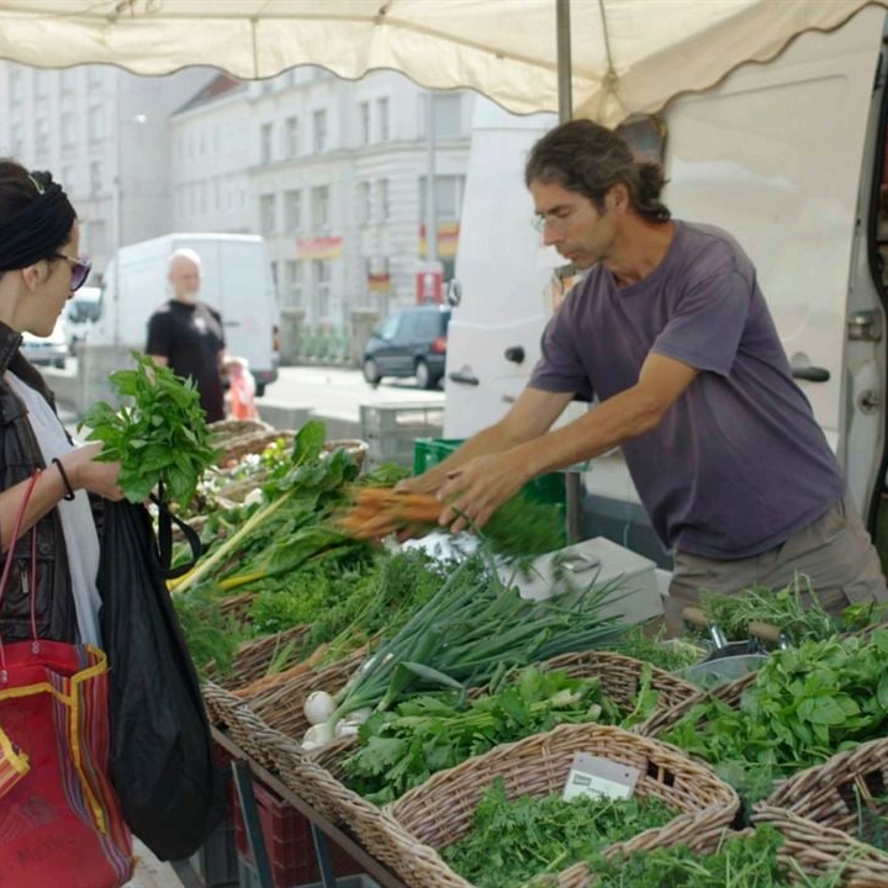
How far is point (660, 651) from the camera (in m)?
3.01
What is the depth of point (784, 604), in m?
2.99
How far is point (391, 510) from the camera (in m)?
3.25
